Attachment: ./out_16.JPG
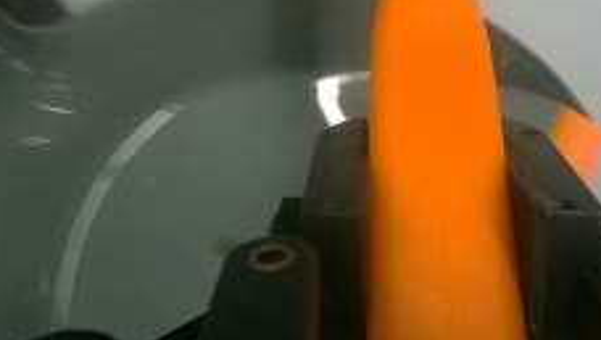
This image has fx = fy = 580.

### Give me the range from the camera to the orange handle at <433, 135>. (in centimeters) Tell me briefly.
Maybe 9.0 cm.

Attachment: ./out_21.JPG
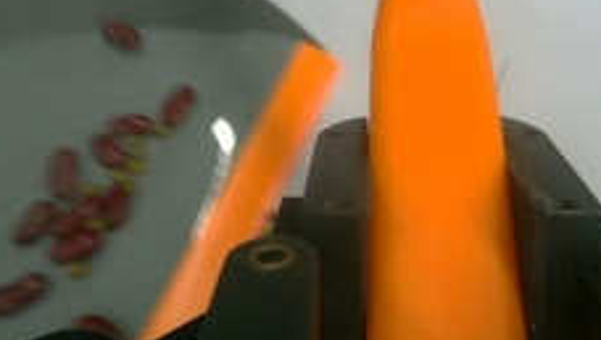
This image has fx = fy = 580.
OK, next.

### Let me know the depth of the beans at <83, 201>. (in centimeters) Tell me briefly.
19.4 cm or so.

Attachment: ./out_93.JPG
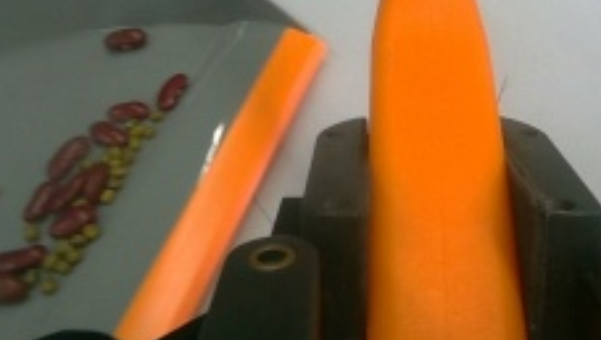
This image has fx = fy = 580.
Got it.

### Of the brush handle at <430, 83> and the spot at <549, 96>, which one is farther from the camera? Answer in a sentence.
That would be the spot at <549, 96>.

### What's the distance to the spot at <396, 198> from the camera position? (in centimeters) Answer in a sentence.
It's 8.7 cm away.

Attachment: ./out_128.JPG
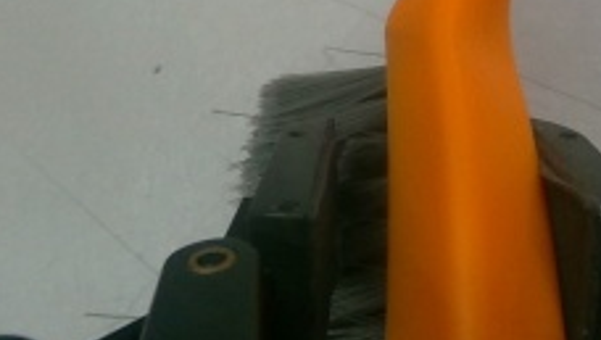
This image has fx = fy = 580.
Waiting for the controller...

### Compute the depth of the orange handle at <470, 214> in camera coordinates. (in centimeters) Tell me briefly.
7.9 cm from the camera.

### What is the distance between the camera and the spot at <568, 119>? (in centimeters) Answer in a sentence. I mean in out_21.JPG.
It's about 20.0 cm away.

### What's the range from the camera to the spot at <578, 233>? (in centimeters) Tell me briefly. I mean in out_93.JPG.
Roughly 7.2 cm.

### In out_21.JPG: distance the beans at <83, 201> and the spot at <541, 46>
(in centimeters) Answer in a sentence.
I'd say 17.6 cm.

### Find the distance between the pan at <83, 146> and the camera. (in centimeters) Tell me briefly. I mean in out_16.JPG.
About 19.8 cm from the camera.

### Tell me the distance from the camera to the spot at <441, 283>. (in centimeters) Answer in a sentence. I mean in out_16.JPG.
The depth is 7.8 cm.

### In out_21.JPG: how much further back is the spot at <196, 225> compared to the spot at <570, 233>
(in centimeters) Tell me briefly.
By about 11.8 cm.

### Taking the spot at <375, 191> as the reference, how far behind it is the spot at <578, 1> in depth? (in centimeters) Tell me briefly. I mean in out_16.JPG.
Estimated 10.8 cm.

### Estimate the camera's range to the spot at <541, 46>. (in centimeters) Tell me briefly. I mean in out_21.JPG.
Depth: 21.6 cm.

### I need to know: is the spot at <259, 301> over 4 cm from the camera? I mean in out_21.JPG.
yes

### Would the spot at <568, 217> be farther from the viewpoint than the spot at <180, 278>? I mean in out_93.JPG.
no

